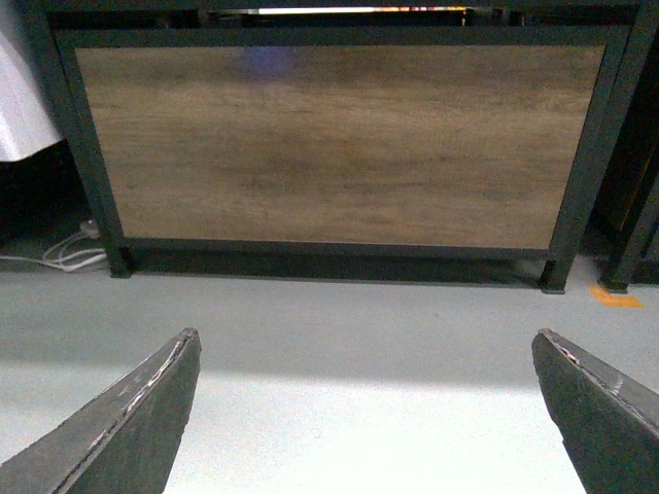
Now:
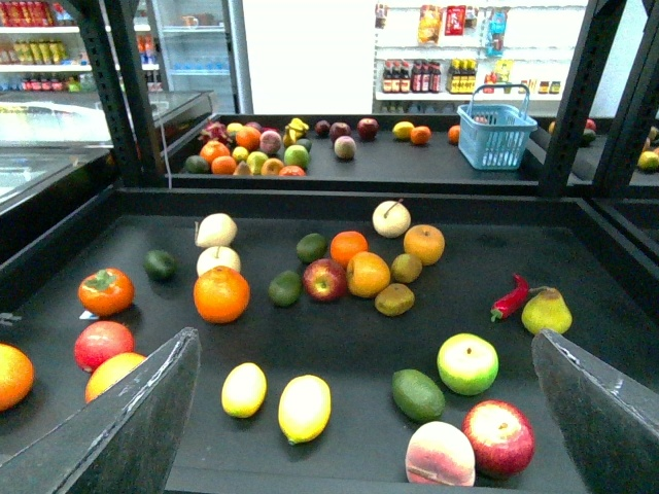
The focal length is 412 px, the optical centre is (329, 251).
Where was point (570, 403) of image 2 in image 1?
on the gripper
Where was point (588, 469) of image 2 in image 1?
on the gripper
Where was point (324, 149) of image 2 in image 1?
hidden
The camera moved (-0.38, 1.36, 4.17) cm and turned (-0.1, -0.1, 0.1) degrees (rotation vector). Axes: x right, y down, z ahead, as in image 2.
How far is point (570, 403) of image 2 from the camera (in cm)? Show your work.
In image 1: it moves with the camera, so can't triangulate
Depth by eye ~ 8.6 cm
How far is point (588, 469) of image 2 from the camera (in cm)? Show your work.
In image 1: it moves with the camera, so can't triangulate
Depth by eye ~ 8.2 cm
